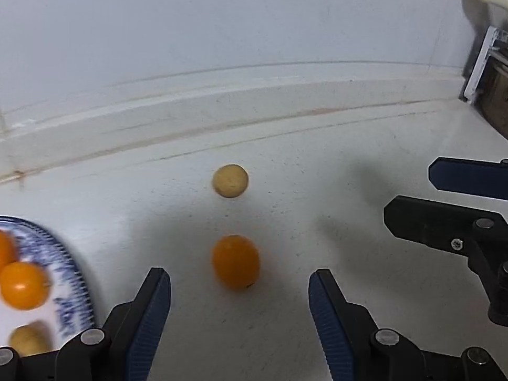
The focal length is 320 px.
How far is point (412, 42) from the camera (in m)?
0.383
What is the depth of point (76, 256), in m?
0.208
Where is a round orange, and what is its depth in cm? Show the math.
Location: (236, 259)
Opposite edges: (235, 235), (235, 289)
Apparent size = 289 - 235 = 54 px
Physical size ≈ 3.4 cm
Depth = focal length × physical size / apparent size = 320 × 3.4 / 54 = 20.1 cm
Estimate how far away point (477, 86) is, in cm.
46.3
